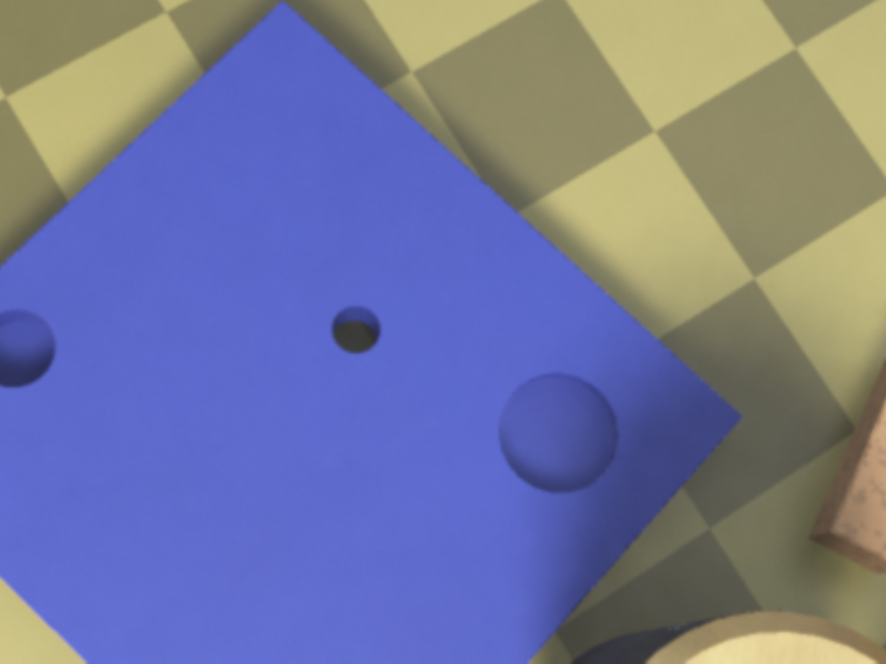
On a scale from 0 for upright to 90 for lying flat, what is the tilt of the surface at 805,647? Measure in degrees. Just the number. 88
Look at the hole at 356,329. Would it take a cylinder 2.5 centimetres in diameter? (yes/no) No.
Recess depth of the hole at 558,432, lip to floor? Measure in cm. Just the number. 0.6
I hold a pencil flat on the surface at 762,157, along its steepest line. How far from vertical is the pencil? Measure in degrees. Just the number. 90
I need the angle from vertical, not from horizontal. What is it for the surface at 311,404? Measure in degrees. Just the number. 90
